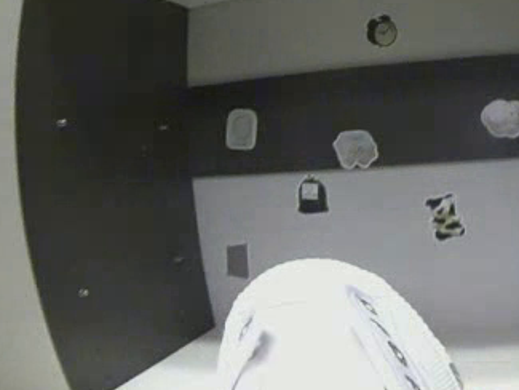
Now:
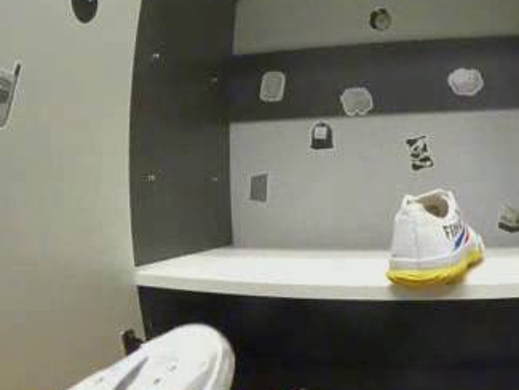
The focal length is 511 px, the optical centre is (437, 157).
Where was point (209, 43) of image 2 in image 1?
[150, 75]
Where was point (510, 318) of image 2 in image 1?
out of view
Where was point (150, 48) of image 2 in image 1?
[48, 114]
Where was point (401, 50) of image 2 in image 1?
[414, 75]
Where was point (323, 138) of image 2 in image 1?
[314, 198]
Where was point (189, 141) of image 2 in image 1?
[137, 213]
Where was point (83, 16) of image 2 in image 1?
out of view
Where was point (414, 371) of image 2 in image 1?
out of view
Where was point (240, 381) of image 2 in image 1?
out of view
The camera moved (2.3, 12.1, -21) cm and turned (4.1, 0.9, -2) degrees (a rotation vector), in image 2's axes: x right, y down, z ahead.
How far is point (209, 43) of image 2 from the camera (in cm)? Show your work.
In image 1: (150, 75)
Lens distortion: too large to triangulate
Depth ≈ 69.1 cm
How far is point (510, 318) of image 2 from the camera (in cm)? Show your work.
In image 1: out of view, so can't triangulate
Depth ≈ 67.2 cm
